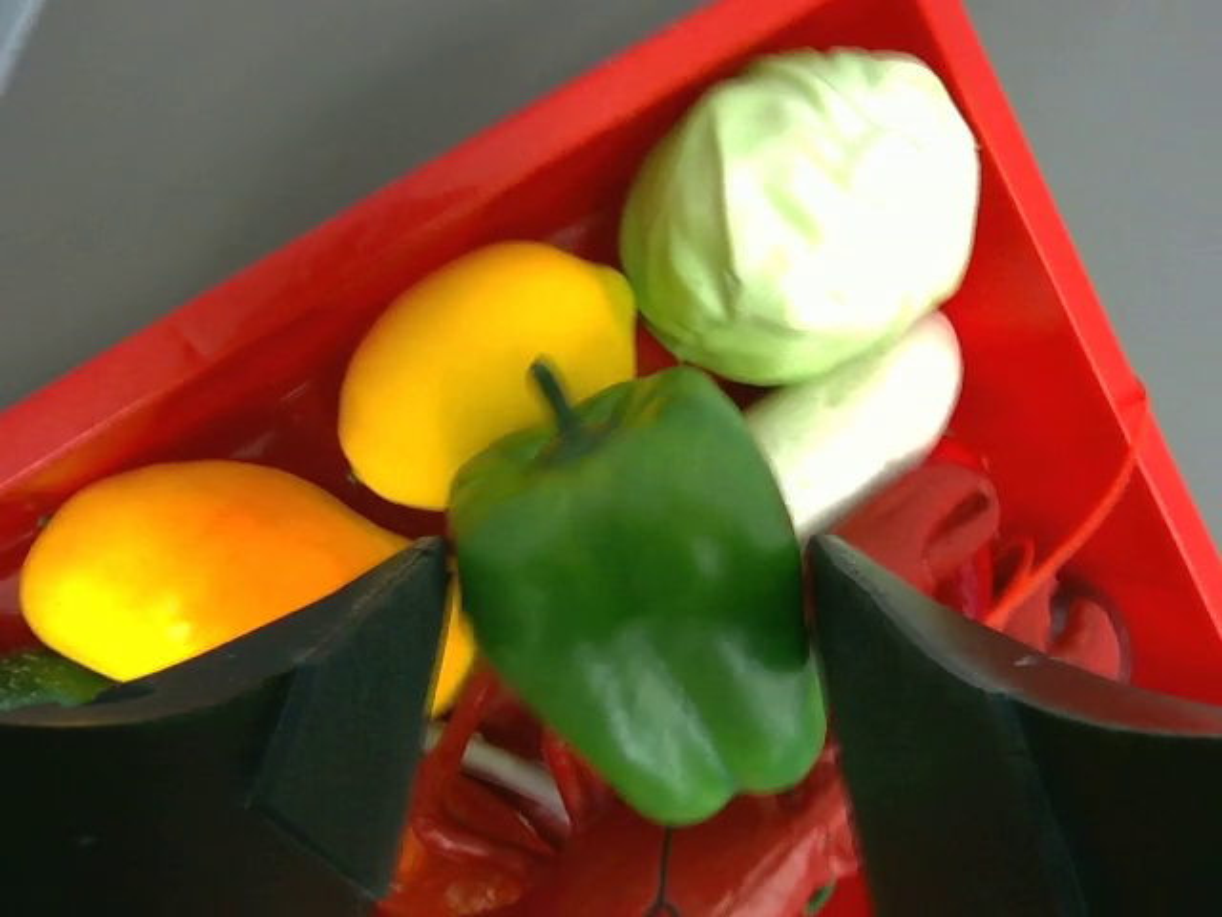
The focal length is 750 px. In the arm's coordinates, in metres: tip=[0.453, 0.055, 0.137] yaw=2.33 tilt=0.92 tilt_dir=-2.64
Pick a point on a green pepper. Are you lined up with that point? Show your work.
Green pepper: pixel (631, 554)
Where the gripper would land if it went straight down: (625, 555)
Offset right in the image ≈ -0.006 m
Offset up in the image ≈ 0.003 m
Image right, in the arm's axes = (cos(yaw), sin(yaw)) = (cos(2.33), sin(2.33)) = (-0.688, 0.725)
Image up, in the arm's axes = (-sin(yaw), cos(yaw)) = (-0.725, -0.688)
Move = offset right × image right + offset up × image up = -0.006 × (-0.688, 0.725) + 0.003 × (-0.725, -0.688) = (0.002, -0.006) m
Target = tip + move = (0.453, 0.055) + (0.002, -0.006) = (0.455, 0.049) m
Distance to move = √(0.002² + (-0.006)²) = 0.006 m
Lined up (within 0.02 m)? 0.006 < 0.02, so yes
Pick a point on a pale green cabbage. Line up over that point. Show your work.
Pale green cabbage: pixel (799, 220)
Where the gripper would land if it went straight down: (625, 555)
Offset right in the image ≈ 0.044 m
Offset up in the image ≈ 0.074 m
Image right, in the arm's axes = (cos(yaw), sin(yaw)) = (cos(2.33), sin(2.33)) = (-0.688, 0.725)
Image up, in the arm's axes = (-sin(yaw), cos(yaw)) = (-0.725, -0.688)
Move = offset right × image right + offset up × image up = 0.044 × (-0.688, 0.725) + 0.074 × (-0.725, -0.688) = (-0.084, -0.019) m
Target = tip + move = (0.453, 0.055) + (-0.084, -0.019) = (0.369, 0.036) m
Distance to move = √((-0.084)² + (-0.019)²) = 0.086 m
Lined up to begin with (within 0.02 m)? 0.086 ≥ 0.02, so no
